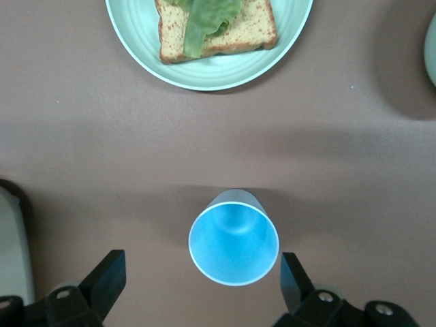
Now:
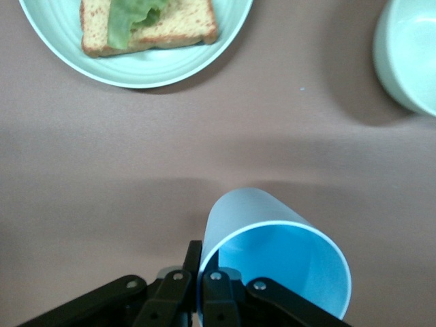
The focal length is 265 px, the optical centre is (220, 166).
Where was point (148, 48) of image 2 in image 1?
[214, 54]
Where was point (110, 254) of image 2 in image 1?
[177, 233]
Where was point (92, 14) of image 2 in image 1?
[169, 28]
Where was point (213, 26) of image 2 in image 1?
[274, 34]
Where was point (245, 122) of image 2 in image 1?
[298, 118]
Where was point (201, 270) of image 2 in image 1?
moved
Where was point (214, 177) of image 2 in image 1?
[269, 167]
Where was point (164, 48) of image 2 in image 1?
[228, 53]
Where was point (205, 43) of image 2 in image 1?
[264, 48]
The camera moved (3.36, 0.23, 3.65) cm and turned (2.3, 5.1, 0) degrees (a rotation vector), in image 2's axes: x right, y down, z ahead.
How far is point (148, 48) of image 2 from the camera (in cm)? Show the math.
Same point in image 1: (214, 54)
Lens distortion: small
Without the rotation = (214, 54) rotated by (-2.3, -5.1, 0) degrees = (191, 66)
Parallax in x = 191 − 148 = 43 px
Pixels from centre = 191 − 220 = -29 px
Depth = (focal length × move right − pixels from centre × move ahead) ÷ parallax = (265 × 3.36 − (-29) × 3.65) ÷ 43 = (890.4 − (-105.85)) ÷ 43 = 996.25 ÷ 43 = 23.2 cm
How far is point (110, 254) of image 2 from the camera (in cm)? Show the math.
Same point in image 1: (177, 233)
Lens distortion: small
Without the rotation = (177, 233) rotated by (-2.3, -5.1, 0) degrees = (152, 246)
Parallax in x = 152 − 110 = 42 px
Pixels from centre = 152 − 220 = -68 px
Depth = (focal length × move right − pixels from centre × move ahead) ÷ parallax = (265 × 3.36 − (-68) × 3.65) ÷ 42 = (890.4 − (-248.2)) ÷ 42 = 1138.6 ÷ 42 = 27.1 cm
